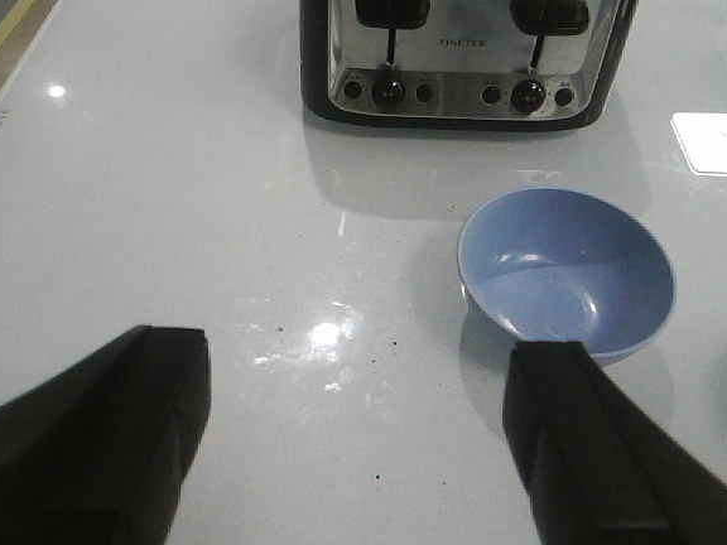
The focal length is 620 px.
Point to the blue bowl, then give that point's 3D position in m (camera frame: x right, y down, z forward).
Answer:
(567, 271), at (0.145, -0.001, 0.443)

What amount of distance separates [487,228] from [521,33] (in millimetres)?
160

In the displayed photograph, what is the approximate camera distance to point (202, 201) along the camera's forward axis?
0.49 m

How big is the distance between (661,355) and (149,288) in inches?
13.88

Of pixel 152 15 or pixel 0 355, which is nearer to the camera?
pixel 0 355

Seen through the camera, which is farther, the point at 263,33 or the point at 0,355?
the point at 263,33

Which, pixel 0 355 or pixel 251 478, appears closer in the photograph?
pixel 251 478

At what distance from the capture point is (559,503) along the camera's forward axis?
85 millimetres

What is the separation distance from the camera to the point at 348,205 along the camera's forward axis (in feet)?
1.61

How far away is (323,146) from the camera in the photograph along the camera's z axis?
1.749 ft

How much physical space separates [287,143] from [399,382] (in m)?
0.24

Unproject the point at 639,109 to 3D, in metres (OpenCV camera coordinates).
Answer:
(0.255, -0.151, 0.567)

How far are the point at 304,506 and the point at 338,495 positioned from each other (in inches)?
0.78

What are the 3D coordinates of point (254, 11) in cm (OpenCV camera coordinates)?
(-11.9, -28.3, 66.1)

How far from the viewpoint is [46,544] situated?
0.08 meters

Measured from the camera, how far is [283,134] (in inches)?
21.32

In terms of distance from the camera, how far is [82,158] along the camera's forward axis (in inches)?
20.46

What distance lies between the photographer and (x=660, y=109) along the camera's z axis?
0.57 metres
